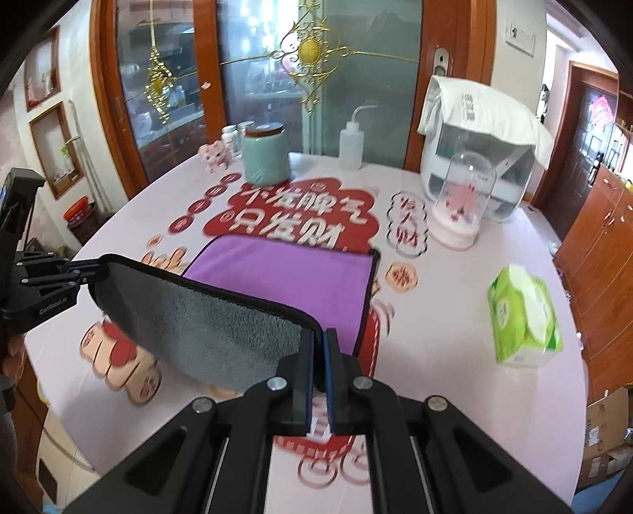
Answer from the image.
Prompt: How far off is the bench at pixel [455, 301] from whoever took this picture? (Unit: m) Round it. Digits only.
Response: 0.32

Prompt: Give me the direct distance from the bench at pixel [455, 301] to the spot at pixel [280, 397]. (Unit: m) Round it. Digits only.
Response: 0.34

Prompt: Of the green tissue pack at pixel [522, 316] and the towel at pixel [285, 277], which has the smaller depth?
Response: green tissue pack

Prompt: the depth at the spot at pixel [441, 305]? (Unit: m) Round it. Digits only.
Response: 0.32

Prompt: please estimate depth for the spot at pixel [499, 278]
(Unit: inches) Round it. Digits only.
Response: 12

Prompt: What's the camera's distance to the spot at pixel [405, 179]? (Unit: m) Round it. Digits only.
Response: 0.58

